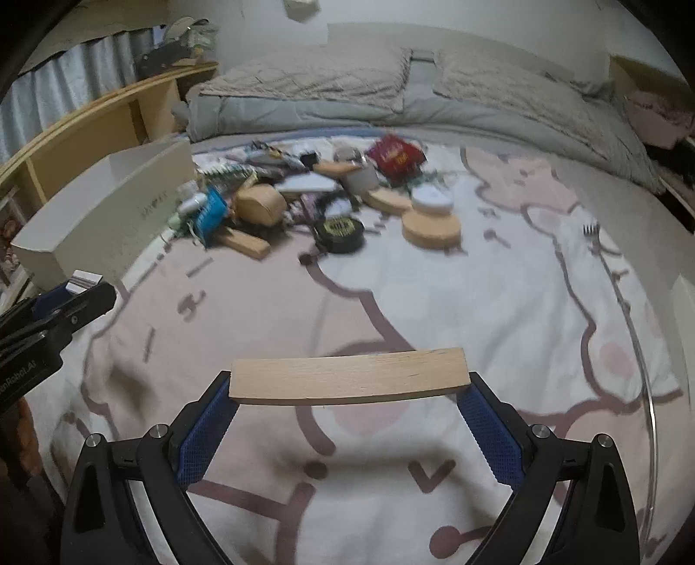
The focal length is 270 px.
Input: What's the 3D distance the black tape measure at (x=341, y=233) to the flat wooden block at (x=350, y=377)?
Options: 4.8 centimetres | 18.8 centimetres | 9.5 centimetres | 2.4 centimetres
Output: 18.8 centimetres
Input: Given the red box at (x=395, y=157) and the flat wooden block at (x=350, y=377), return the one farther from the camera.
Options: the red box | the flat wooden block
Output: the red box
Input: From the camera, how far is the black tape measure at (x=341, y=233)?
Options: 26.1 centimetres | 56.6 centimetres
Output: 26.1 centimetres
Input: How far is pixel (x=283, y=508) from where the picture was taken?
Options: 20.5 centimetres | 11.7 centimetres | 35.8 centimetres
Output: 11.7 centimetres
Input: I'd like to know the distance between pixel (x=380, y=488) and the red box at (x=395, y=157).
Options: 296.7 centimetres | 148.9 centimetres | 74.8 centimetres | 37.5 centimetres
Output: 37.5 centimetres
